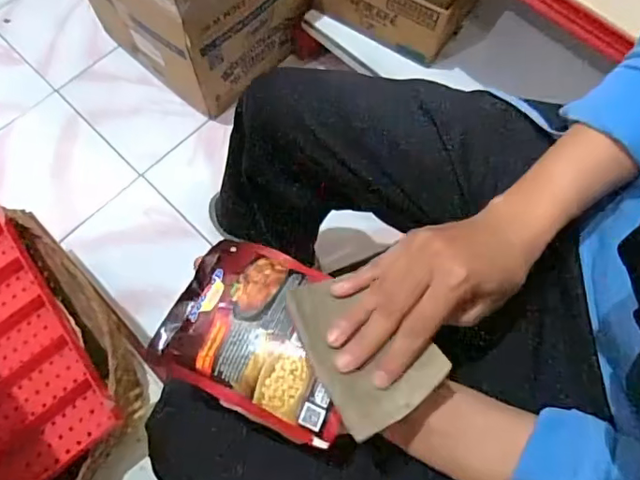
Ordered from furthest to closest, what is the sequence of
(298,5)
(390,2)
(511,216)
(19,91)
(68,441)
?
(19,91) > (298,5) > (390,2) > (68,441) > (511,216)

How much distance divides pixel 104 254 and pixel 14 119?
1.196 ft

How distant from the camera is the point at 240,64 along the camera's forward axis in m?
0.998

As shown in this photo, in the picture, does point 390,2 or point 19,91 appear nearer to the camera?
point 390,2

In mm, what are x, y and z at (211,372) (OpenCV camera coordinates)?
(-73, 87, 367)

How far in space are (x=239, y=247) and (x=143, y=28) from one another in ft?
2.280

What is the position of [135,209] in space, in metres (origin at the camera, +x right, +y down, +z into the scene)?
(-0.362, -0.064, 1.019)

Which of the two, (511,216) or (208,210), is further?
(208,210)

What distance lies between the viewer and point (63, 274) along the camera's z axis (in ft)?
2.447

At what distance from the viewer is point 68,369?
66.4 cm

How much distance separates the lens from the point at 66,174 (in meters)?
1.065

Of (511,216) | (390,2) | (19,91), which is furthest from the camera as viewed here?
(19,91)

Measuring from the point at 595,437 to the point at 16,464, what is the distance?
61.7 cm

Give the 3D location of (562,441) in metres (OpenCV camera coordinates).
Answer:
(0.161, 0.130, 0.370)

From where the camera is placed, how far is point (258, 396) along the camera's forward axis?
0.360 meters

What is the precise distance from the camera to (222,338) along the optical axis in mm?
370

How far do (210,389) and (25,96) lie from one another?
1.014m

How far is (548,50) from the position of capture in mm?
987

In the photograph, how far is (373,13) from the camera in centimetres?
93.6

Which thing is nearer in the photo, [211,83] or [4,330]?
[4,330]

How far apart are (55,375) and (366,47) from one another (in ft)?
2.548

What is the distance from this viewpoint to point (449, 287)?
0.327 m

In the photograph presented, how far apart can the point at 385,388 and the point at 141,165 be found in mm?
890
